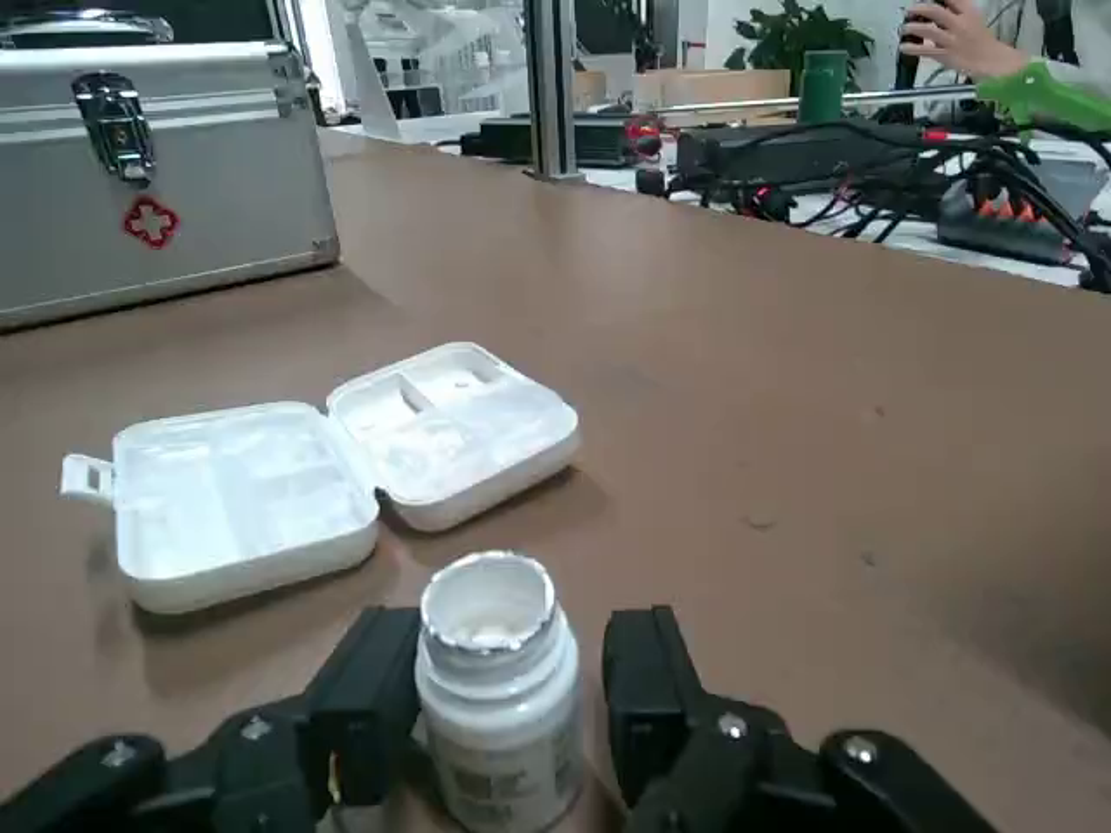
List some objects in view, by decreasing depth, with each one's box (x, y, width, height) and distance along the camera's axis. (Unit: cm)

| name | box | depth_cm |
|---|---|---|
| green potted plant | [726, 0, 147, 94] | 293.3 |
| cardboard box | [573, 69, 35, 44] | 170.8 |
| cardboard box | [634, 69, 156, 58] | 135.4 |
| black electronic device | [460, 113, 179, 54] | 90.8 |
| green cup | [799, 50, 50, 73] | 86.6 |
| black electronic device | [635, 168, 33, 30] | 76.3 |
| black electronic device | [677, 121, 247, 73] | 68.7 |
| black electronic device | [734, 186, 65, 38] | 61.8 |
| black electronic device | [937, 158, 171, 108] | 51.2 |
| white plastic pill box | [61, 344, 519, 269] | 22.6 |
| white pill bottle | [415, 552, 168, 281] | 12.3 |

